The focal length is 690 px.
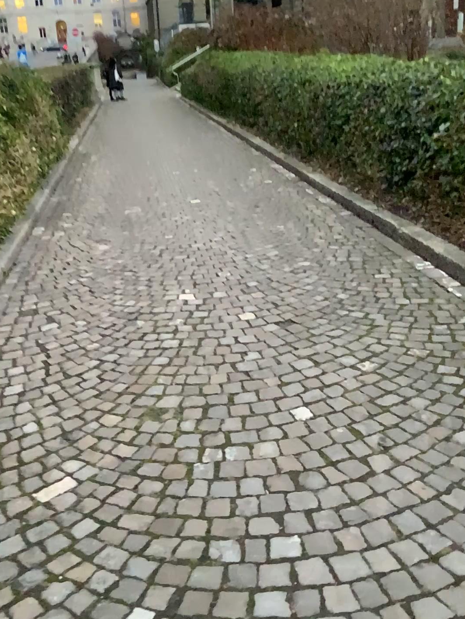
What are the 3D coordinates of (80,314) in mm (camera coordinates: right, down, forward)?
(-944, 32, 4269)

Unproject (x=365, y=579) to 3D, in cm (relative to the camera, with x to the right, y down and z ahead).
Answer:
(37, 76, 202)

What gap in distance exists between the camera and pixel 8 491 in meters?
2.54

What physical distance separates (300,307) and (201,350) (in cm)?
76

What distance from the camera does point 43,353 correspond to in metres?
3.73

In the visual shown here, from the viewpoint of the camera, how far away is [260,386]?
319 centimetres

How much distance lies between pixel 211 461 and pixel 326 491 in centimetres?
46

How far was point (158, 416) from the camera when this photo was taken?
3008 millimetres

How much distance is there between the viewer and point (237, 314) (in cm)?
406

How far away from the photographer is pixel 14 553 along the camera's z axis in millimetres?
2210

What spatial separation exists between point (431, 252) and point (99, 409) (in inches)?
115

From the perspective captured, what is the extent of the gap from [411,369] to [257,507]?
1.21m

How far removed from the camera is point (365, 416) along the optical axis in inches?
113

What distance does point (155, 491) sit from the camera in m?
2.48

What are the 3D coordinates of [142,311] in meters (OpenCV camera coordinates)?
(-0.55, 0.01, 4.24)

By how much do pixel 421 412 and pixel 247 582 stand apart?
1167 mm

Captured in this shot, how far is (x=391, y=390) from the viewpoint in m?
3.07
